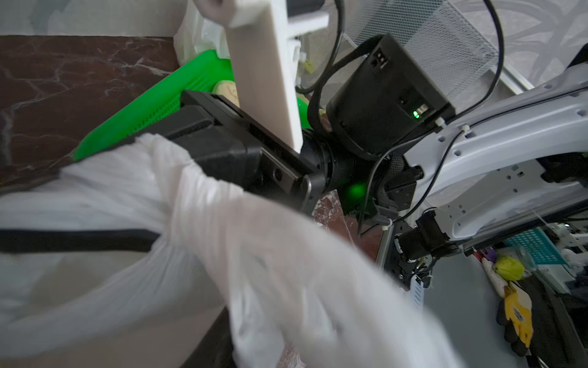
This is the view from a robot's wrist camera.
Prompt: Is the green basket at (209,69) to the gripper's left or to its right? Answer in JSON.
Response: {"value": "left"}

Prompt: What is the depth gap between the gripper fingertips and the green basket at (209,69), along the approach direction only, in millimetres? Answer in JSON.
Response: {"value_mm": 380}

